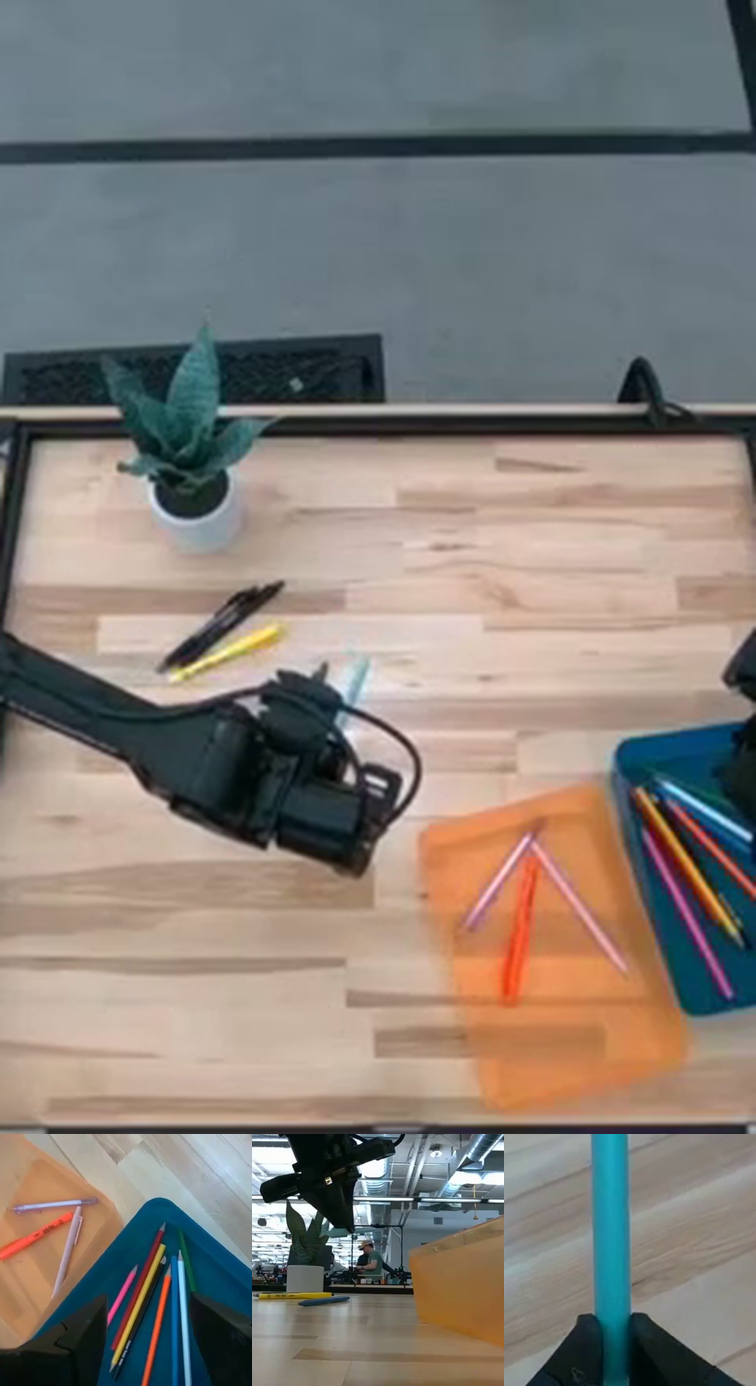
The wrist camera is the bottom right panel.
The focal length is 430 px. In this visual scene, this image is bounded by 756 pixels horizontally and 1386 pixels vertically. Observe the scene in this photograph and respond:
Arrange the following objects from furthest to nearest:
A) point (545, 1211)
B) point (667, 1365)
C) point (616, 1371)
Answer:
point (545, 1211), point (616, 1371), point (667, 1365)

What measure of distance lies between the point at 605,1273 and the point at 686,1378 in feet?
0.127

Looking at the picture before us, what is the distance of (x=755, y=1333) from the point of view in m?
0.234

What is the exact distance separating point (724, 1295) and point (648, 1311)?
0.142 feet

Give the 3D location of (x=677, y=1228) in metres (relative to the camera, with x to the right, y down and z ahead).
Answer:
(0.024, -0.017, 0.236)

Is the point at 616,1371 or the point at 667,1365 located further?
the point at 616,1371

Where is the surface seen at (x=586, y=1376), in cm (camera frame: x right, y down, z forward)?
(-0.8, 2.0, 7.2)

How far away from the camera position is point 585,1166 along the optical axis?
0.230 m

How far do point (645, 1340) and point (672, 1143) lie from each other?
17.8cm

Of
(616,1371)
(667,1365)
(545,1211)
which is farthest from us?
(545,1211)

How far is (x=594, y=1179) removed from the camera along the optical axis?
0.103m

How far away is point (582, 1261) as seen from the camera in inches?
8.60

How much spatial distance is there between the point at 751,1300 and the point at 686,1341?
0.043 metres

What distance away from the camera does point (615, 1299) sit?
103 mm

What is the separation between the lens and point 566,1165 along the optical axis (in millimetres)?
228

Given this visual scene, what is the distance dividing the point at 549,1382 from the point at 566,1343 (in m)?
0.018

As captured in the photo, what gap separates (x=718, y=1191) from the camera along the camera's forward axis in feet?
0.811

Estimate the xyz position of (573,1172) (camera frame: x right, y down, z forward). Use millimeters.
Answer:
(-31, -47, 228)

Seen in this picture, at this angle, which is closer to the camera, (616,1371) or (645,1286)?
(616,1371)

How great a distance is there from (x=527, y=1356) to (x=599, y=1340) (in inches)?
4.85

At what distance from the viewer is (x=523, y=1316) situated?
0.672 ft

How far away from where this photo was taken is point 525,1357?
20.1 centimetres

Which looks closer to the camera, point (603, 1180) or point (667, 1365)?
point (667, 1365)
